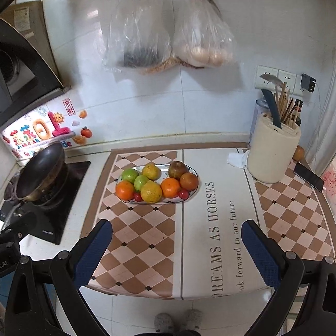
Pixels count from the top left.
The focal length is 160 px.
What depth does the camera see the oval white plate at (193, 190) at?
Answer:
48.5 centimetres
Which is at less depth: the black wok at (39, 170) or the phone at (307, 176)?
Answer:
the phone
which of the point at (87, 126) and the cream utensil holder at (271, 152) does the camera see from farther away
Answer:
the point at (87, 126)
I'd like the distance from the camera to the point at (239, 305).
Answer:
71.1 centimetres
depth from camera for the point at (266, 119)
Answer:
40.8 centimetres
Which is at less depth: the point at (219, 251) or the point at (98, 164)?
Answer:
the point at (219, 251)
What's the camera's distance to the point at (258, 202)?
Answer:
44.6 centimetres
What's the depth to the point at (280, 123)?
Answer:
37.0 centimetres
